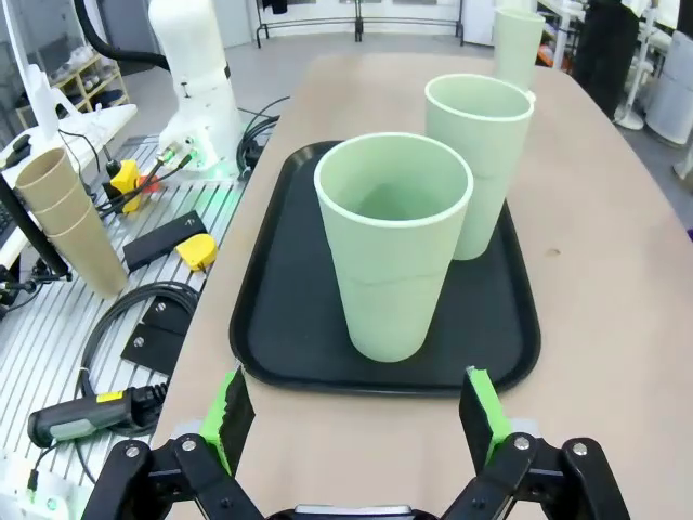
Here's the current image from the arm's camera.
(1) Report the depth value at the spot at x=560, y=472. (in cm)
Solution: approximately 8.3 cm
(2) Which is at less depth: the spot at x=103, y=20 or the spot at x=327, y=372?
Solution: the spot at x=327, y=372
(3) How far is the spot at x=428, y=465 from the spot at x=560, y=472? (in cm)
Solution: approximately 19.1 cm
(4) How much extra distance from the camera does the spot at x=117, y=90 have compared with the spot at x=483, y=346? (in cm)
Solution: approximately 239.4 cm
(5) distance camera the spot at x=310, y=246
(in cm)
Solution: approximately 39.4 cm
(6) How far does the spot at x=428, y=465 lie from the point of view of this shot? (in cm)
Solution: approximately 25.4 cm
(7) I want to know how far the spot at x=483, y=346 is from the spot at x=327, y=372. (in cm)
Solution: approximately 13.1 cm
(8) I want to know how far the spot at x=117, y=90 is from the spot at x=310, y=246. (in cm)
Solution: approximately 339.5 cm
